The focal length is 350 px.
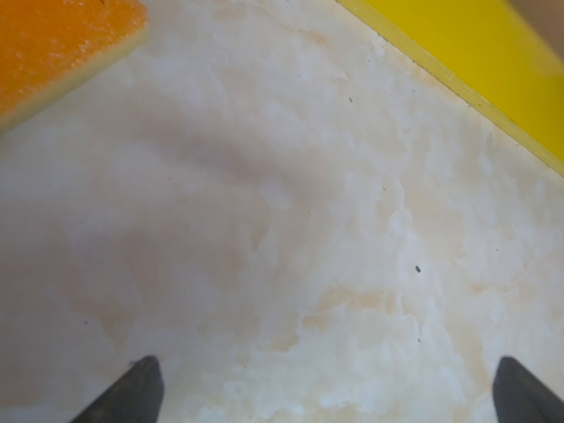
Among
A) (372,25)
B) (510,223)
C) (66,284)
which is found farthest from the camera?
(510,223)

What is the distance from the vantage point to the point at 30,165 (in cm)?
12.8

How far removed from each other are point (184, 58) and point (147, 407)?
12.0 cm

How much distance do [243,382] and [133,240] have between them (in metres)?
0.069

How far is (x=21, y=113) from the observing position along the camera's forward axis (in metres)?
0.121

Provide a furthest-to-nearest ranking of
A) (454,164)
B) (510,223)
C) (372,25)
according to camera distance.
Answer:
(510,223), (454,164), (372,25)

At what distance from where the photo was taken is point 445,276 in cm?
21.0

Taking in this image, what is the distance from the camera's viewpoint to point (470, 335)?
21.5 cm

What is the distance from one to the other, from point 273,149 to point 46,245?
0.091 metres

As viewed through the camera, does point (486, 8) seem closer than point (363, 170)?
No

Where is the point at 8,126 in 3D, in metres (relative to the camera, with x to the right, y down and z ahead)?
(-0.087, -0.026, 0.122)

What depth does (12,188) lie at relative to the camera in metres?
0.126

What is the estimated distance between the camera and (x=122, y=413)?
86 mm

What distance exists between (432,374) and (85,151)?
201 millimetres

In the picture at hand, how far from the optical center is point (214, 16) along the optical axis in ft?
0.517

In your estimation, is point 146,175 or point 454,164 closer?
point 146,175

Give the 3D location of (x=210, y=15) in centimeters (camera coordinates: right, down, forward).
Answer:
(-3.2, -8.3, 15.6)

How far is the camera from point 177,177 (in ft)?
0.483

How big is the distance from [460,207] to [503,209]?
0.052m

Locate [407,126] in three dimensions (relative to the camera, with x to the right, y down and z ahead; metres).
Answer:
(0.079, -0.050, 0.207)

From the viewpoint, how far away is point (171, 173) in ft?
0.480

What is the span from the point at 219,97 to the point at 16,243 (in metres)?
0.086

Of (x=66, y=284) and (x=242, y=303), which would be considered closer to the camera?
(x=66, y=284)
